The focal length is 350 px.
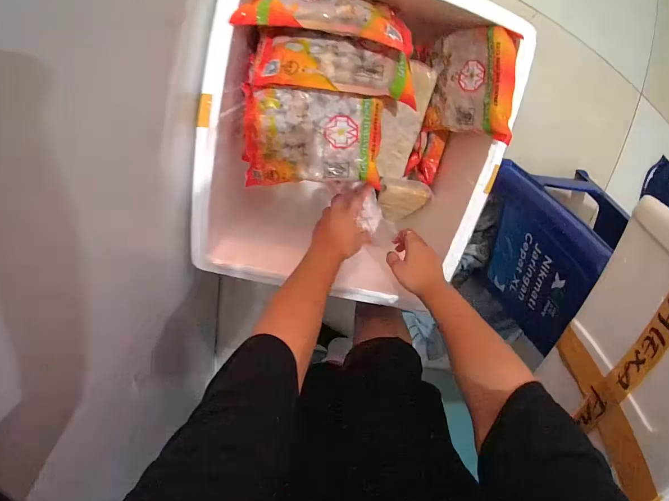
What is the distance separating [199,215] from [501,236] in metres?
0.679

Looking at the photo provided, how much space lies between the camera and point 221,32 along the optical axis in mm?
359

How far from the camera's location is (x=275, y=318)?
1.239ft

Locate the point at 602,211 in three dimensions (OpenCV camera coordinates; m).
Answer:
(0.730, -0.113, 0.726)

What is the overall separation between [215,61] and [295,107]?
0.452 feet

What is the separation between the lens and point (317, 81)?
1.350 ft

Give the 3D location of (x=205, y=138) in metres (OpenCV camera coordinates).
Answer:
(-0.175, -0.156, 0.433)

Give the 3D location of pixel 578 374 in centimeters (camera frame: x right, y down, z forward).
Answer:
(36.4, 17.6, 39.2)

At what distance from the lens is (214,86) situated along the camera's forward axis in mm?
398

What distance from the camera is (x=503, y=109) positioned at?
386 millimetres

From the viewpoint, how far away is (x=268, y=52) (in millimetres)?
416

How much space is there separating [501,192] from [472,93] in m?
0.433

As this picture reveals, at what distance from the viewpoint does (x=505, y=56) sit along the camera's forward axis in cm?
36.4

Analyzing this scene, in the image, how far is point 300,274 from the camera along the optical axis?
0.437 metres

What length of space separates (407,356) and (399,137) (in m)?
0.389

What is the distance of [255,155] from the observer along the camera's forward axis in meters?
0.519
